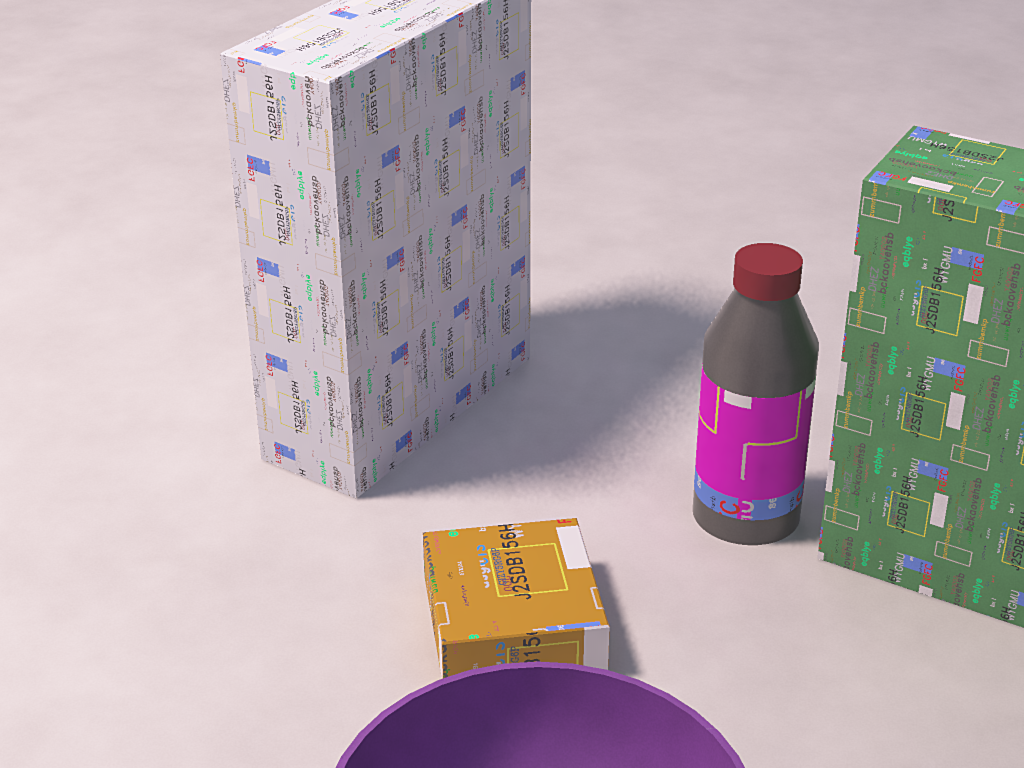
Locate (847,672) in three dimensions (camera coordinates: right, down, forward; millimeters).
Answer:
(145, 124, 734)

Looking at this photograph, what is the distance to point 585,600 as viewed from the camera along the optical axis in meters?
0.732

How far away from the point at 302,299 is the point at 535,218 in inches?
12.84

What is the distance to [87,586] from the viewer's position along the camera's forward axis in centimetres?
78.4

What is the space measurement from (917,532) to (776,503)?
68 mm

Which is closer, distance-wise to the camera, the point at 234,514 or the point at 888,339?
the point at 888,339

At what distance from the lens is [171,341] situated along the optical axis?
0.966 meters

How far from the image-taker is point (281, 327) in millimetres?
811

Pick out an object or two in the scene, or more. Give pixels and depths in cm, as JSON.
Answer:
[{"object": "bottle", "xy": [756, 402], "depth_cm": 76.4}]

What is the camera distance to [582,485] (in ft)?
2.784

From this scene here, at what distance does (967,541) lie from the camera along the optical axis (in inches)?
29.52

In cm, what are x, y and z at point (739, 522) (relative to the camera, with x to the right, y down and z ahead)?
(10.7, 6.5, 80.1)

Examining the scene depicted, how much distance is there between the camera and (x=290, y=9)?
4.621 ft

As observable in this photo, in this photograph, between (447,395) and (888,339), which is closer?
(888,339)

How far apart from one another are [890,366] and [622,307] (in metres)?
0.288

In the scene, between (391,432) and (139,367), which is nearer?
(391,432)

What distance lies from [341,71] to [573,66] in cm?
59.7

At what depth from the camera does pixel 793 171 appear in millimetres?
1148
